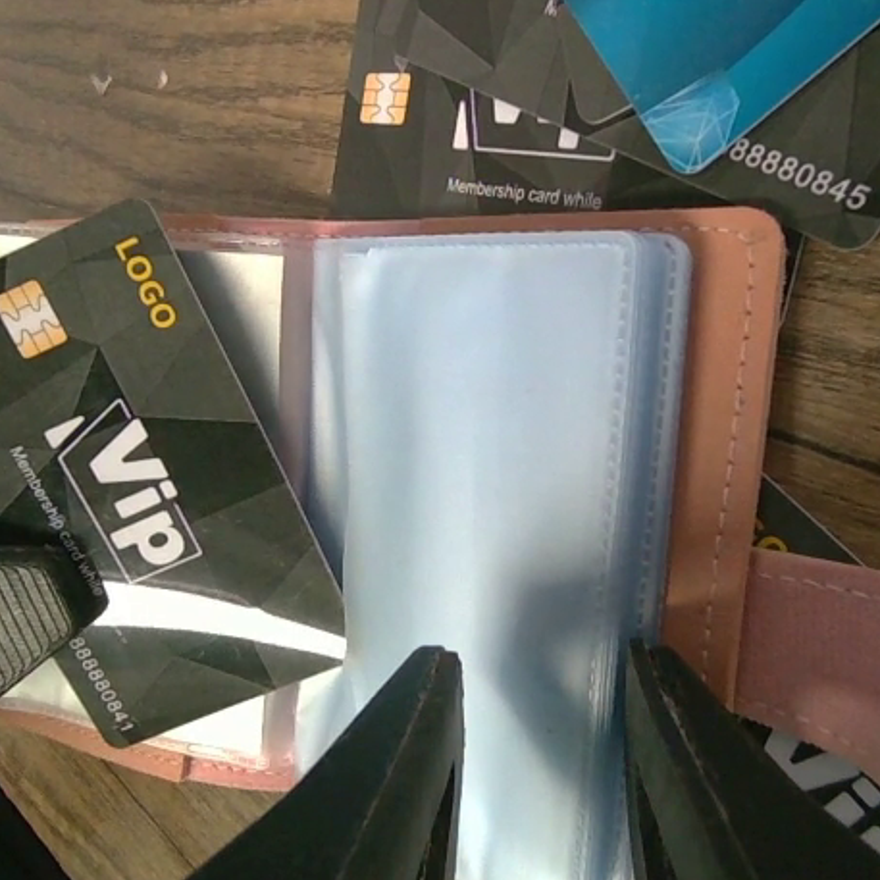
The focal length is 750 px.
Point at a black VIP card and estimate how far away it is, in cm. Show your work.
Pixel: (85, 420)
Endpoints: (4, 258), (224, 707)
Size in pixels = sqrt((224 - 4)^2 + (707 - 258)^2) = 500 px
Real size: about 8.4 cm
Depth = focal length * real size / size in pixels = 750 * 8.4 / 500 = 12.6 cm
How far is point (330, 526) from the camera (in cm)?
12.7
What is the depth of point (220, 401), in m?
0.122
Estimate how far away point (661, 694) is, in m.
0.078
